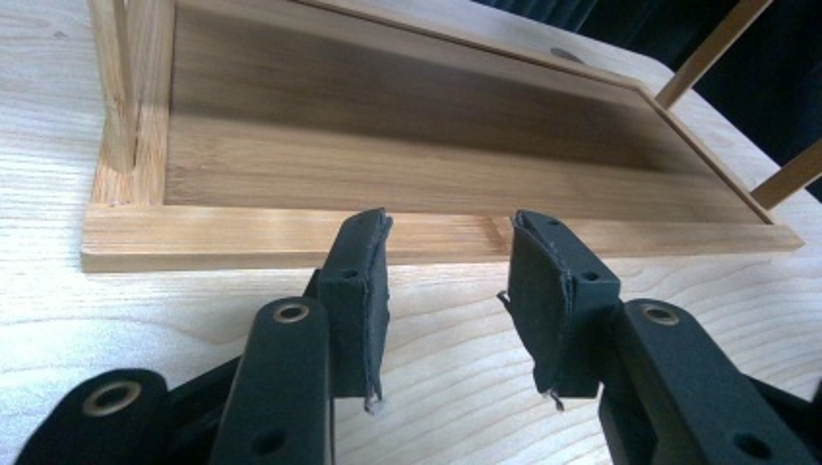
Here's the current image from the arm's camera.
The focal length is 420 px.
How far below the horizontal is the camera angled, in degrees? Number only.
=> 43
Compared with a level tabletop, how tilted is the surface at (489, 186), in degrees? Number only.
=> 1
